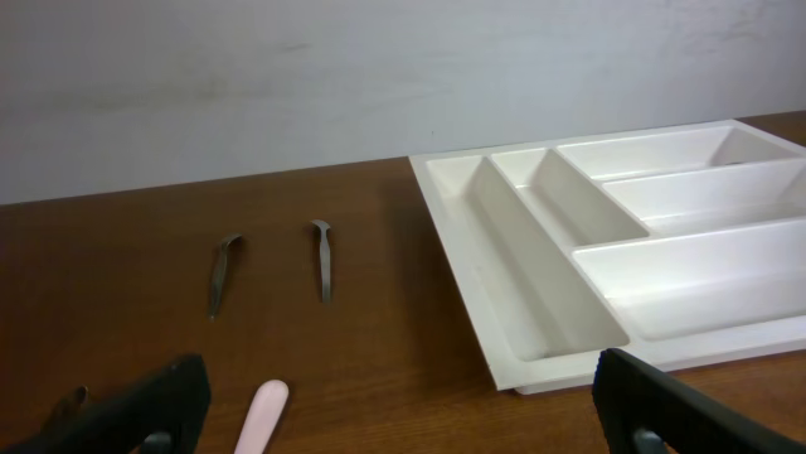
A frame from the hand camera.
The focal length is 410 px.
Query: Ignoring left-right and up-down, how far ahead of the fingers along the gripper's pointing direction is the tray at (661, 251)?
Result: About 0.220 m.
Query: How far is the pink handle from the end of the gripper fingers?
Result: About 0.217 m.
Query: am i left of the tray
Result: Yes.
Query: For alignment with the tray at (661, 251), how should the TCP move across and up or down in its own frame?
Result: 0.211 m right; 0.091 m down.
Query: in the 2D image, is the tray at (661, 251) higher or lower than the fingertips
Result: Higher.
